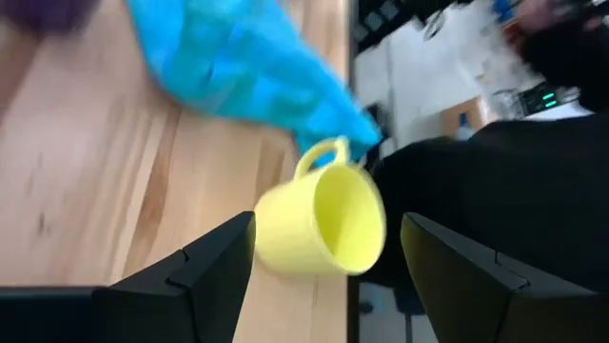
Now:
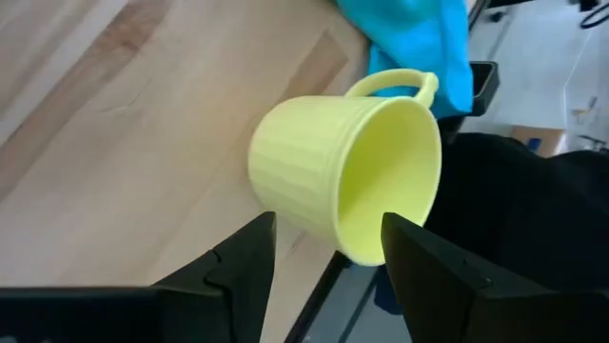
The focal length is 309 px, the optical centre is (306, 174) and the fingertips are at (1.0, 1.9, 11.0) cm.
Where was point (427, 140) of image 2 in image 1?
[360, 184]
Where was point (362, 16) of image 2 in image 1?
[281, 120]
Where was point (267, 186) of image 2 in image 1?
[276, 256]
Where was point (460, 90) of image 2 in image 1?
[365, 131]
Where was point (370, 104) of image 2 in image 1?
[313, 177]
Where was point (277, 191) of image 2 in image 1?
[283, 256]
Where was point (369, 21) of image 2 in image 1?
[287, 121]
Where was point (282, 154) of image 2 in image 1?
[276, 233]
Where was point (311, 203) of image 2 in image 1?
[308, 252]
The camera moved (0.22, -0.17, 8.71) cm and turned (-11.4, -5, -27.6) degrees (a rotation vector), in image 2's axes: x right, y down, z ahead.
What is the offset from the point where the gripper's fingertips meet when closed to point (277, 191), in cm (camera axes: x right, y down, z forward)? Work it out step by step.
Match in image 1: (283, 256)
Lens distortion: small
Without the rotation = (283, 256) rotated by (11.4, 5, 27.6) degrees = (289, 182)
Shift in x = 289 - 277 = 12 px
Pixels from centre = 289 - 306 = -17 px
Depth = (focal length · move right - pixels from centre · move ahead) / shift = (309 · 0.22 - (-17) · 8.71) / 12 = (67.98 - (-148.07)) / 12 = 216.05 / 12 = 18.0 cm
Right of the camera = (x - centre x) · depth / focal length = (277 - 306) · 18.0 / 309 = -1.7 cm
Down from the camera = (y - centre y) · depth / focal length = (191 - 174) · 18.0 / 309 = 1.0 cm
Offset = (right, down, depth) - fingertips = (-1.7, 1.0, 18.0) - (1.0, 1.9, 11.0) = (-2.7, -0.9, 7.0) cm
Would the fingertips close on that exact spot? no
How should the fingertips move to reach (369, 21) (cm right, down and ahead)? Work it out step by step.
Match in image 1: (287, 121)
Lens distortion: small
Without the rotation = (287, 121) rotated by (11.4, 5, 27.6) degrees = (356, 60)
Shift in y = 60 - 21 = 39 px
Pixels from centre = 60 - 174 = -114 px
Depth = (focal length · move down - pixels from centre · move ahead) / shift = (309 · (-0.17) - (-114) · 8.71) / 39 = (-52.53 - (-992.94)) / 39 = 940.41 / 39 = 24.1 cm
Right of the camera = (x - centre x) · depth / focal length = (369 - 306) · 24.1 / 309 = 4.9 cm
Down from the camera = (y - centre y) · depth / focal length = (21 - 174) · 24.1 / 309 = -11.9 cm
Offset = (right, down, depth) - fingertips = (4.9, -11.9, 24.1) - (1.0, 1.9, 11.0) = (3.9, -13.8, 13.1) cm
Would the fingertips close on that exact spot? no
